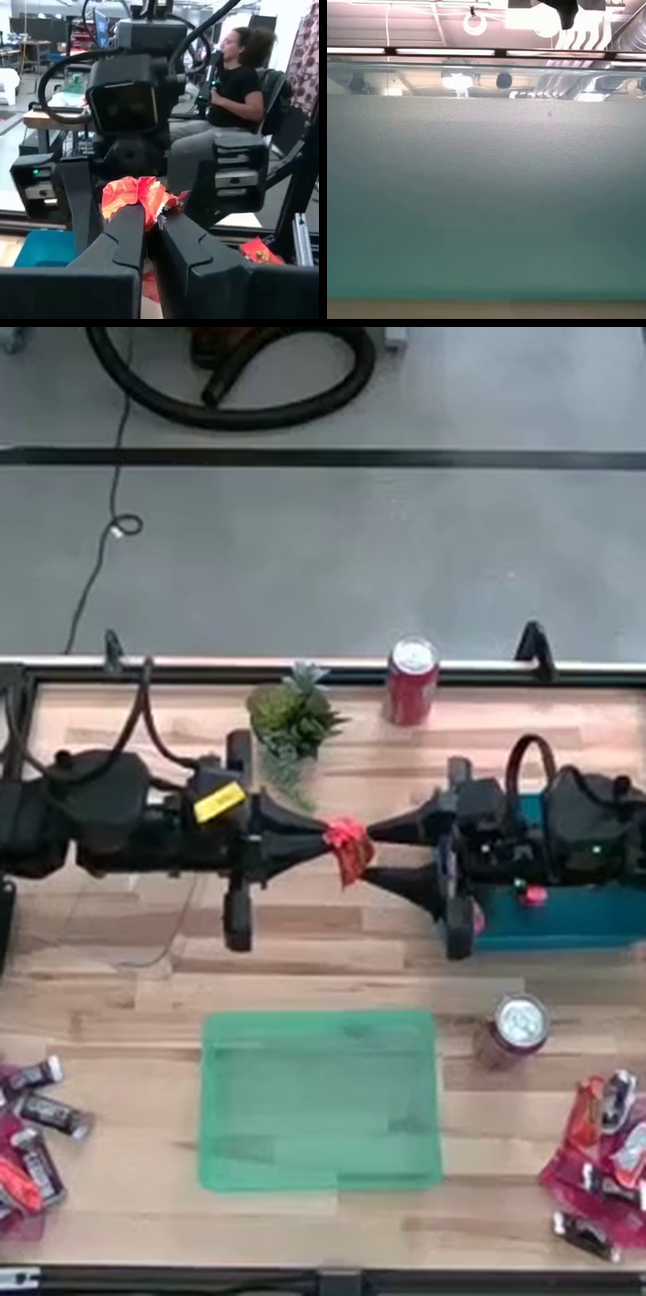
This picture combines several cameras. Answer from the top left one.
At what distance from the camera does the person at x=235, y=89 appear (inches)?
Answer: The distance between the lens and the person at x=235, y=89 is 77.9 inches.
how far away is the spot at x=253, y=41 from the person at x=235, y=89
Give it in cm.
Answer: Taking depth into account, the person at x=235, y=89 and the spot at x=253, y=41 are 30.1 centimetres apart.
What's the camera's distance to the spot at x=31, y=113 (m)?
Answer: The camera is separated from the spot at x=31, y=113 by 1.597 metres.
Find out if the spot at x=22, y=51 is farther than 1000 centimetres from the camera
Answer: No
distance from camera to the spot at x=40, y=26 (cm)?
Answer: The range from the camera to the spot at x=40, y=26 is 502.1 centimetres.
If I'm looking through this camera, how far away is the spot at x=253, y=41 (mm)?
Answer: Seen from the camera, the spot at x=253, y=41 lies at a depth of 1897 millimetres.
